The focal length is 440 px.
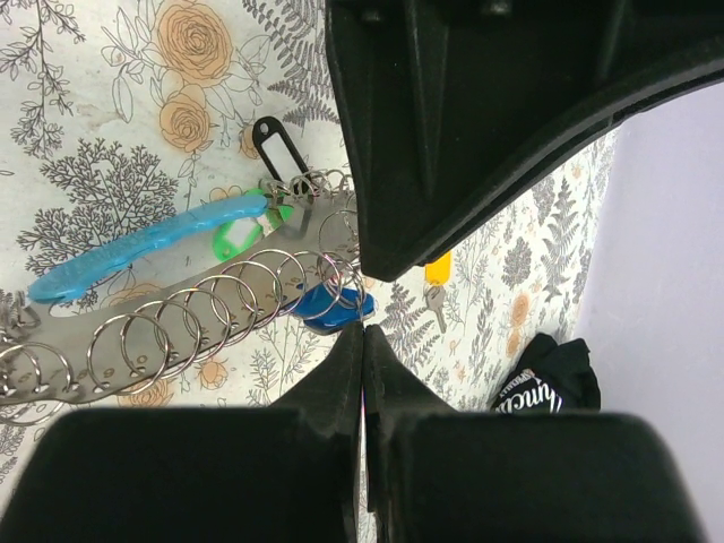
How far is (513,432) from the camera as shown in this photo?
0.033 m

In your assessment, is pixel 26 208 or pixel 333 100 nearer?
pixel 26 208

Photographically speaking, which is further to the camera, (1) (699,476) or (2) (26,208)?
(1) (699,476)

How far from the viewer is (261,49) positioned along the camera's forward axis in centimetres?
24.8

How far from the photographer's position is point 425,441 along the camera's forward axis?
0.108 ft

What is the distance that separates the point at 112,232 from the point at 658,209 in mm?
654

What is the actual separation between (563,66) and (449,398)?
401mm

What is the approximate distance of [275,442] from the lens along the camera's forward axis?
0.033 meters

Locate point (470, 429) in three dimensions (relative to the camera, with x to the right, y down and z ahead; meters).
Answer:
(0.008, 0.012, 0.033)

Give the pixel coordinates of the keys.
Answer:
(335,307)

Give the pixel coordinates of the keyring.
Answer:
(292, 195)

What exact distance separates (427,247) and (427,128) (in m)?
0.031

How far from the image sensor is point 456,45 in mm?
98

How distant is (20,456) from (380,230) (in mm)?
209

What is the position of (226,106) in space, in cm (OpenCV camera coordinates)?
(-7.6, -9.3, 24.1)

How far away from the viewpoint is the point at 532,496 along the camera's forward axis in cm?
3.0

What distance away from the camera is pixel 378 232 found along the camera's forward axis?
0.423ft

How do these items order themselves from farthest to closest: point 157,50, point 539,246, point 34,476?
point 539,246, point 157,50, point 34,476

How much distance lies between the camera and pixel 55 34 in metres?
0.186
